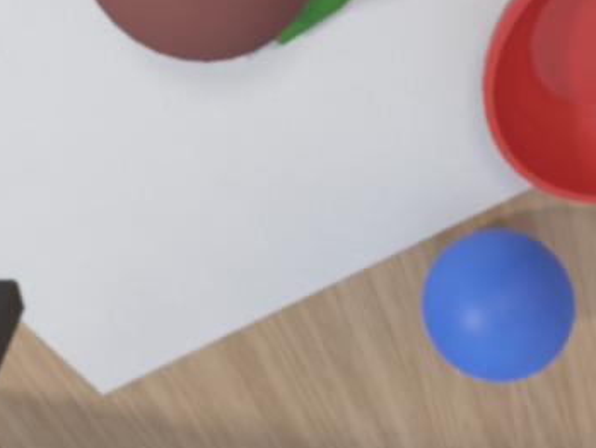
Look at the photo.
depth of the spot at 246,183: 0.320 meters
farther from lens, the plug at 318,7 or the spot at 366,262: the spot at 366,262
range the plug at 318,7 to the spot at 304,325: 0.147 meters
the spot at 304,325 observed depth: 0.363 meters
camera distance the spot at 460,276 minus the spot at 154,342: -0.065 meters
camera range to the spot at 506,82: 0.282 meters
